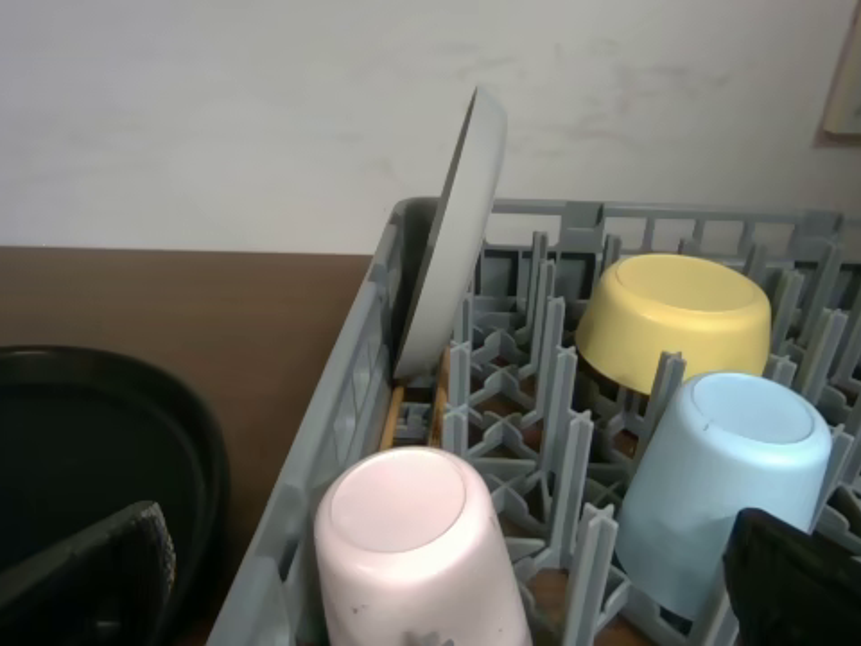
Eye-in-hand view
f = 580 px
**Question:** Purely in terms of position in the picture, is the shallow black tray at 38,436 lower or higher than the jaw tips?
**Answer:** higher

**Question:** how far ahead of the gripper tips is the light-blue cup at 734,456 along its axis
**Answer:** 0.097 meters

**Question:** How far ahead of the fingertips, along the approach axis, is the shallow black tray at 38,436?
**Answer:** 0.230 meters

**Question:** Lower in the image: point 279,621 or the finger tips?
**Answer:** point 279,621

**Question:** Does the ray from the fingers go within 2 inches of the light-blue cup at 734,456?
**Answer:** no

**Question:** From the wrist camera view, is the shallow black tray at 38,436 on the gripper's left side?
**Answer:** yes

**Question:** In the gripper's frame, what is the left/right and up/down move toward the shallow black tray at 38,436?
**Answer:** left by 0.260 meters; down by 0.148 meters

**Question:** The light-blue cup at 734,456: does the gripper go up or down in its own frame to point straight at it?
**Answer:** down

